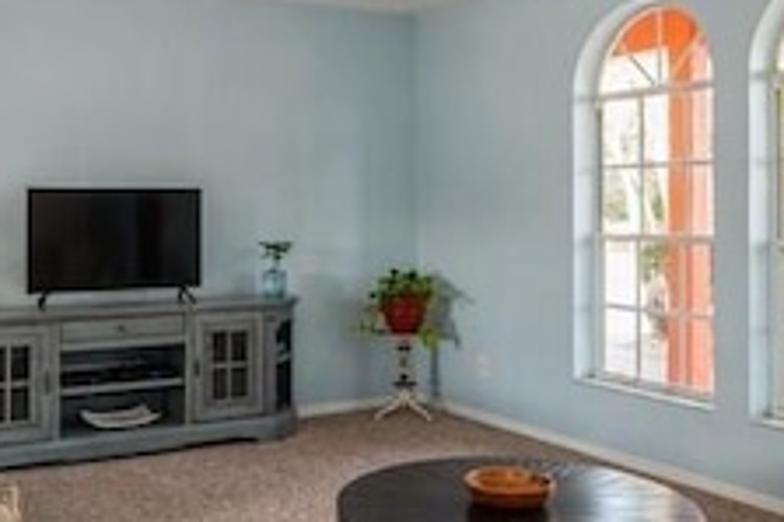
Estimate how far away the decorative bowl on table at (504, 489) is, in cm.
301.0
